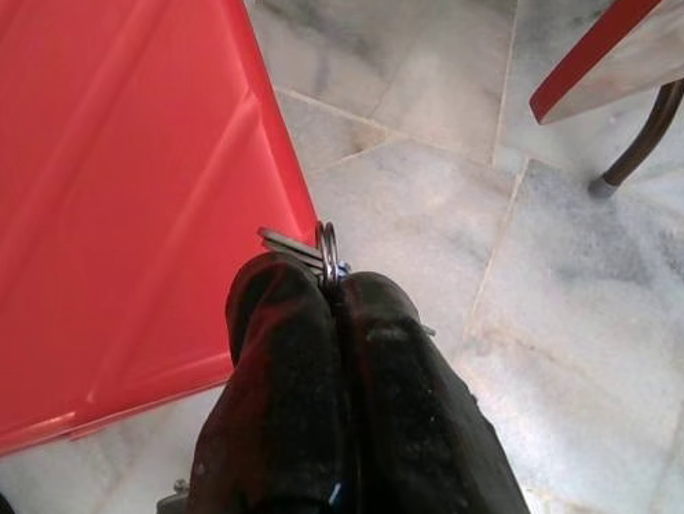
Estimate depth: point (39, 144). (in metres) Just the number.
=> 0.189
How far into the scene is point (344, 36), counting from the camera in metres? Just the number.
=> 0.678
What is the depth value of point (354, 283) in metres? Just the number.
=> 0.092
Find which of point (388, 159) and point (207, 229) lies farther from the camera.
=> point (388, 159)
How far back from the lens is point (249, 141) in metres? Just the number.
=> 0.198
Along the viewing direction, how far away is point (604, 454) in metres? Just the number.
=> 0.654
In three-dimensional space, how far apart are point (249, 141) and point (39, 144) in metres? Just the number.
=> 0.074
